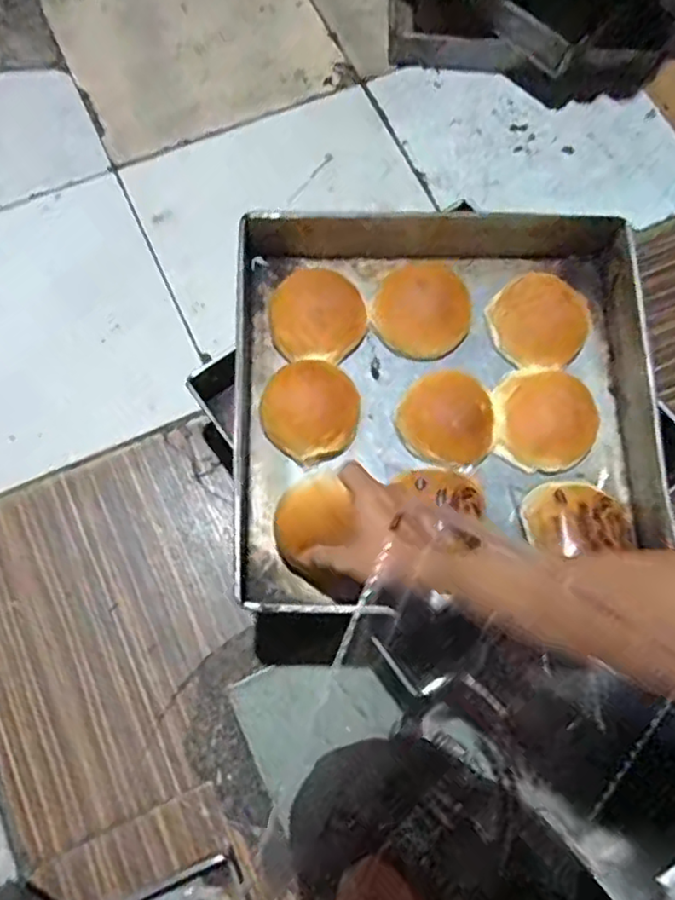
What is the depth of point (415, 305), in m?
0.682
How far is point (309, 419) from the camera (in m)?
0.652
